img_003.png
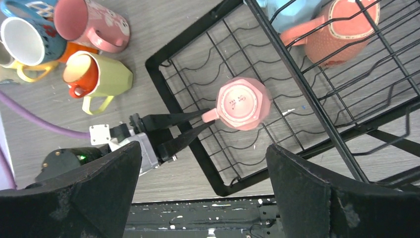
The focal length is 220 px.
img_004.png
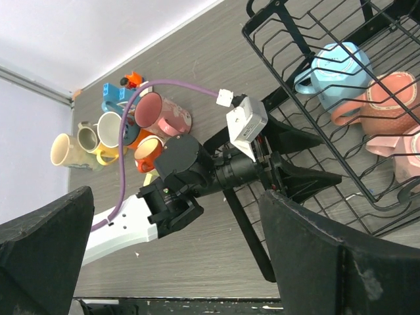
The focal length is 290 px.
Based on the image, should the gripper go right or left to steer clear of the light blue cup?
Left
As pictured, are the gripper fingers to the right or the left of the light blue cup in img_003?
Left
